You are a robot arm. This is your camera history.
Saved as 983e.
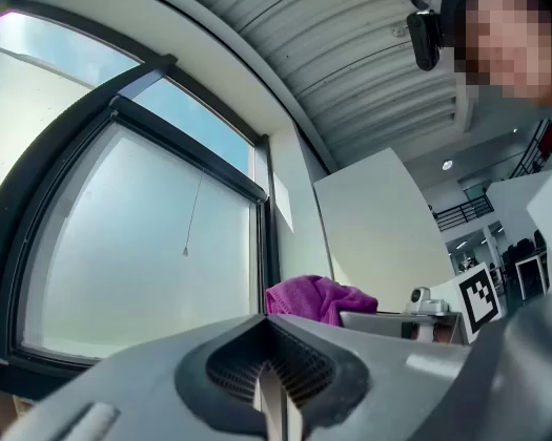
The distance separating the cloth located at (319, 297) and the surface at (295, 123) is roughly 60.9 inches.
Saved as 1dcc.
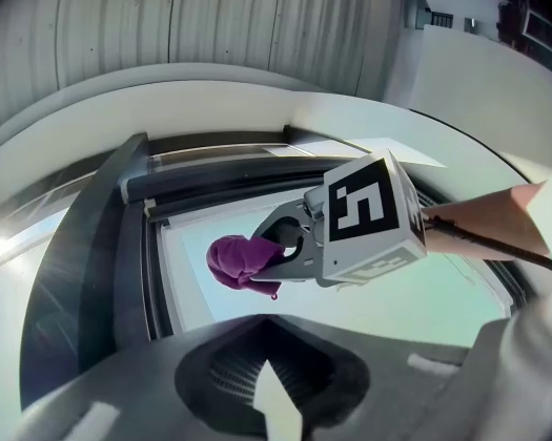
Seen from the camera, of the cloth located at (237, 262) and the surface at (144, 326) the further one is the cloth located at (237, 262).
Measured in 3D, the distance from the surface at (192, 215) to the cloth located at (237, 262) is 6.6 inches.
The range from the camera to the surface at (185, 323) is 6.0 inches.
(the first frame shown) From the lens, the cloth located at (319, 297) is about 5.3 inches away.
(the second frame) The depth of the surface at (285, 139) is 43.4 inches.
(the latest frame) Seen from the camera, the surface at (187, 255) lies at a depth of 9.2 inches.
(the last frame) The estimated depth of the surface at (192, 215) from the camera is 11.3 inches.
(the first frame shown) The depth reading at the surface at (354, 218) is 24.2 inches.
